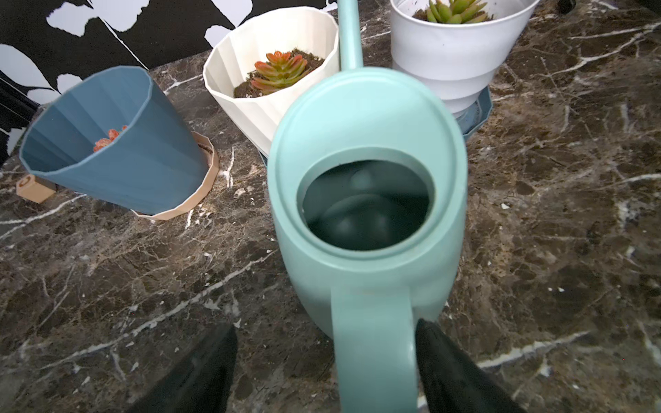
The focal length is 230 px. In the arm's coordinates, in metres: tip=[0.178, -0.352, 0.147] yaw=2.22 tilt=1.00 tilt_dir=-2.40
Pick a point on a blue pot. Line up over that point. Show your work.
Blue pot: pixel (148, 171)
Going straight down, the gripper lands at: (345, 338)
Offset right in the image ≈ -0.190 m
Offset up in the image ≈ 0.140 m
Image right, in the arm's axes = (cos(yaw), sin(yaw)) = (cos(2.22), sin(2.22)) = (-0.605, 0.797)
Image up, in the arm's axes = (-sin(yaw), cos(yaw)) = (-0.797, -0.605)
Move = offset right * image right + offset up * image up = -0.190 * (-0.605, 0.797) + 0.140 * (-0.797, -0.605) = (0.003, -0.236) m
Goal = tip + move = (0.178, -0.352) + (0.003, -0.236) = (0.181, -0.588) m
Length of the move = sqrt(0.003^2 + (-0.236)^2) = 0.236 m
Lined up to begin with (within 0.02 m)? 0.236 >= 0.02, so no
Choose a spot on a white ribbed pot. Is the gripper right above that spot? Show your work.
White ribbed pot: pixel (294, 28)
Going straight down, the gripper lands at: (345, 338)
Offset right in the image ≈ -0.036 m
Offset up in the image ≈ 0.285 m
Image right, in the arm's axes = (cos(yaw), sin(yaw)) = (cos(2.22), sin(2.22)) = (-0.605, 0.797)
Image up, in the arm's axes = (-sin(yaw), cos(yaw)) = (-0.797, -0.605)
Move = offset right * image right + offset up * image up = -0.036 * (-0.605, 0.797) + 0.285 * (-0.797, -0.605) = (-0.205, -0.201) m
Goal = tip + move = (0.178, -0.352) + (-0.205, -0.201) = (-0.027, -0.553) m
Length of the move = sqrt((-0.205)^2 + (-0.201)^2) = 0.287 m
Lined up (within 0.02 m)? 0.287 >= 0.02, so no
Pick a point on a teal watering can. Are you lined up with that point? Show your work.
Teal watering can: pixel (347, 132)
Going straight down, the gripper lands at: (345, 338)
Offset right in the image ≈ 0.015 m
Offset up in the image ≈ 0.078 m
Image right, in the arm's axes = (cos(yaw), sin(yaw)) = (cos(2.22), sin(2.22)) = (-0.605, 0.797)
Image up, in the arm's axes = (-sin(yaw), cos(yaw)) = (-0.797, -0.605)
Move = offset right * image right + offset up * image up = 0.015 * (-0.605, 0.797) + 0.078 * (-0.797, -0.605) = (-0.071, -0.035) m
Goal = tip + move = (0.178, -0.352) + (-0.071, -0.035) = (0.107, -0.387) m
Length of the move = sqrt((-0.071)^2 + (-0.035)^2) = 0.079 m
Lined up (within 0.02 m)? 0.079 >= 0.02, so no
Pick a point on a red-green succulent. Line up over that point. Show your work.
Red-green succulent: pixel (283, 71)
Going straight down, the gripper lands at: (345, 338)
Offset right in the image ≈ -0.048 m
Offset up in the image ≈ 0.228 m
Image right, in the arm's axes = (cos(yaw), sin(yaw)) = (cos(2.22), sin(2.22)) = (-0.605, 0.797)
Image up, in the arm's axes = (-sin(yaw), cos(yaw)) = (-0.797, -0.605)
Move = offset right * image right + offset up * image up = -0.048 * (-0.605, 0.797) + 0.228 * (-0.797, -0.605) = (-0.153, -0.176) m
Goal = tip + move = (0.178, -0.352) + (-0.153, -0.176) = (0.025, -0.528) m
Length of the move = sqrt((-0.153)^2 + (-0.176)^2) = 0.233 m
Lined up to begin with (within 0.02 m)? 0.233 >= 0.02, so no
